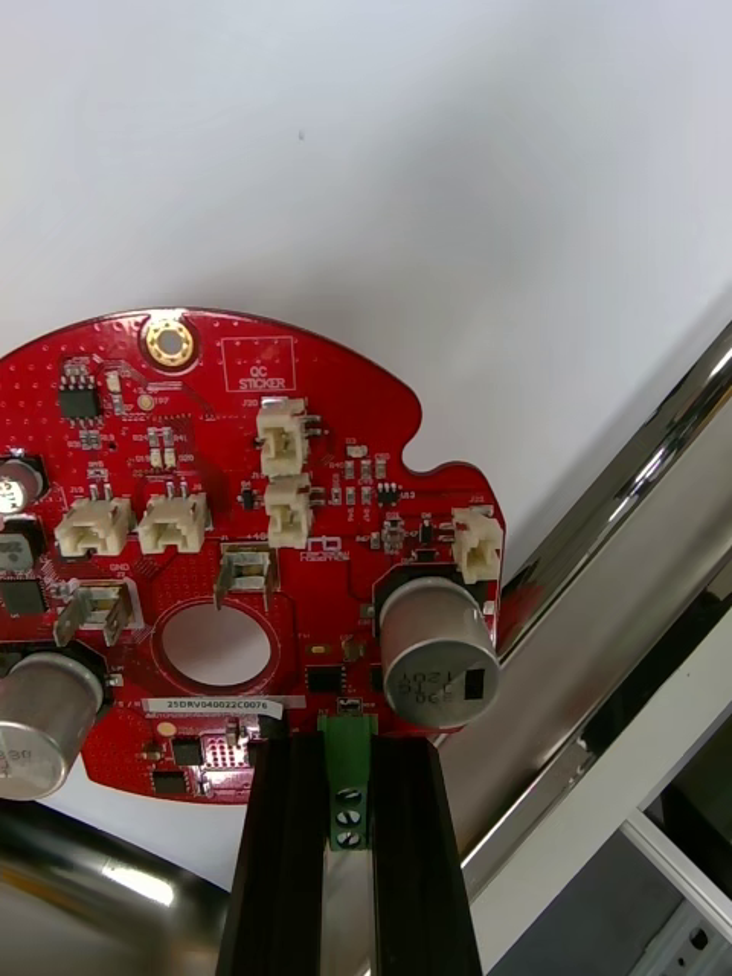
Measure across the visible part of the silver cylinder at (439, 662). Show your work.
Real size: about 2.3 cm
Edge pixels: (432, 576), (445, 728)
Apparent size = sqrt((445 - 432)^2 + (728 - 576)^2) = 153 px
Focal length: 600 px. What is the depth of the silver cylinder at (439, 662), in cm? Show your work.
Depth = focal length * real size / apparent size = 600 * 2.3 / 153 = 9.0 cm
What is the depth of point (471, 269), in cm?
12.0
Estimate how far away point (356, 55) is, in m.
0.10
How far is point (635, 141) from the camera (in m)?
0.12
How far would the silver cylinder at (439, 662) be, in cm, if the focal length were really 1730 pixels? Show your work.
Depth = focal length * real size / apparent size = 1730 * 2.3 / 153 = 26.0 cm
